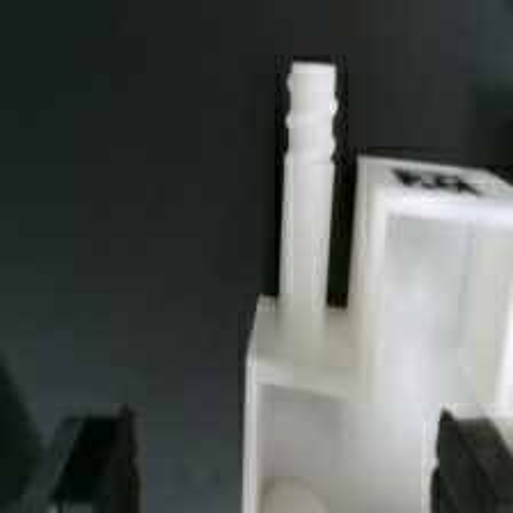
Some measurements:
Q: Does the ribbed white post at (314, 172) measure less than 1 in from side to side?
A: Yes.
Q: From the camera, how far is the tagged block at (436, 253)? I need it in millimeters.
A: Approximately 120 mm.
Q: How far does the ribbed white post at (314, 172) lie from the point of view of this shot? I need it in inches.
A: Approximately 4.0 in.
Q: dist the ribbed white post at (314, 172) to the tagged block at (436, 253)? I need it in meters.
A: Approximately 0.048 m.
